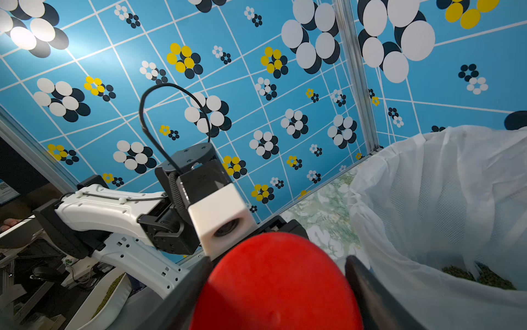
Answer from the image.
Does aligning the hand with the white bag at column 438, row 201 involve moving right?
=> Yes
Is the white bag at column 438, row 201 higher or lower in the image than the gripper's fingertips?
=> Higher
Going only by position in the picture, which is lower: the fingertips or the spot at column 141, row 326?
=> The spot at column 141, row 326
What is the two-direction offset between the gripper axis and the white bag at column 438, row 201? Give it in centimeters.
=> Right 29.0 centimeters; down 11.7 centimeters
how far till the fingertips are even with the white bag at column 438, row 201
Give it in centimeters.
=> 20.3 centimeters
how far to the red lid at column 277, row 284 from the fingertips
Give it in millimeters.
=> 25 millimeters
